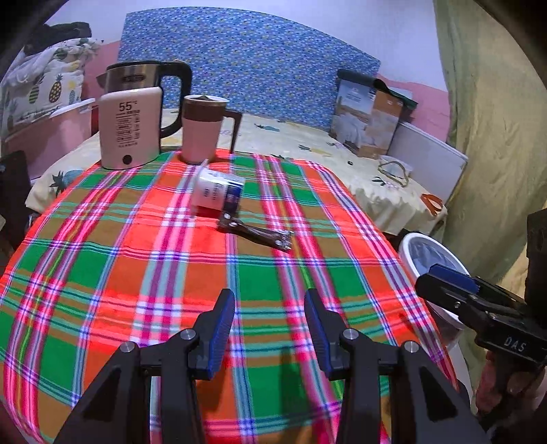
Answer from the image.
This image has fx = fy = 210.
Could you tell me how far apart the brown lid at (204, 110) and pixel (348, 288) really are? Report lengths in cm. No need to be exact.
36 cm.
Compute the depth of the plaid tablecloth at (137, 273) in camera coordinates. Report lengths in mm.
174 mm.
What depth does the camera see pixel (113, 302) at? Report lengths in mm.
143 mm.
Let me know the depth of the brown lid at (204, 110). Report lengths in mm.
313 mm.
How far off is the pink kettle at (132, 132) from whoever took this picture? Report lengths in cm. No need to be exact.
29 cm.
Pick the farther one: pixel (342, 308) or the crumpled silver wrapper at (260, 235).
The crumpled silver wrapper at (260, 235).
